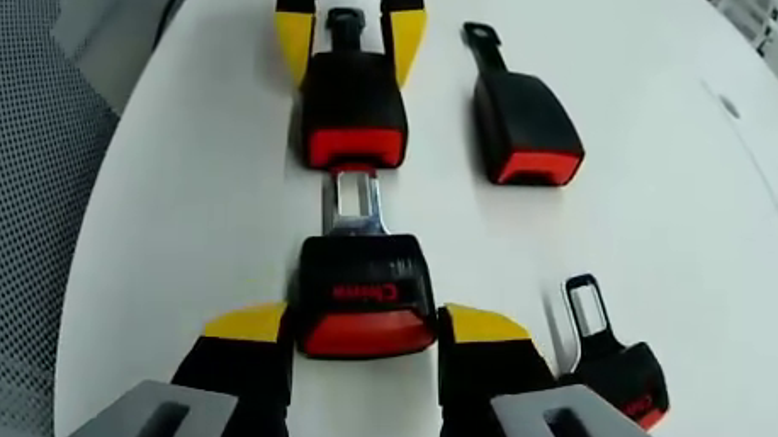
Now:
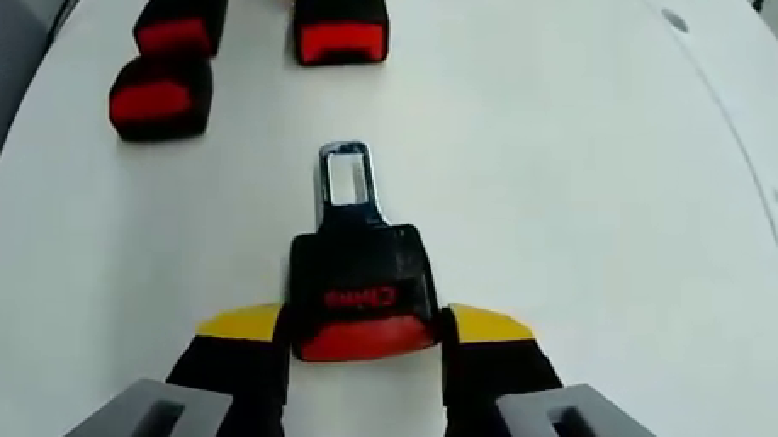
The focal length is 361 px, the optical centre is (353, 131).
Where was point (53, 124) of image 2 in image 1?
[161, 234]
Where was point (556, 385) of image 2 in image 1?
on the gripper
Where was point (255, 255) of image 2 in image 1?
hidden
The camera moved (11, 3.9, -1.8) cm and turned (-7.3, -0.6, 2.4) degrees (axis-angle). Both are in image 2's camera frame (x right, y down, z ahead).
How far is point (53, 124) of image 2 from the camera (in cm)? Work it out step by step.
In image 1: (161, 234)
Lens distortion: too large to triangulate
Estimated depth ≈ 18.0 cm
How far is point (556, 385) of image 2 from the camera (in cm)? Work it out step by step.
In image 1: it moves with the camera, so can't triangulate
Estimated depth ≈ 5.5 cm
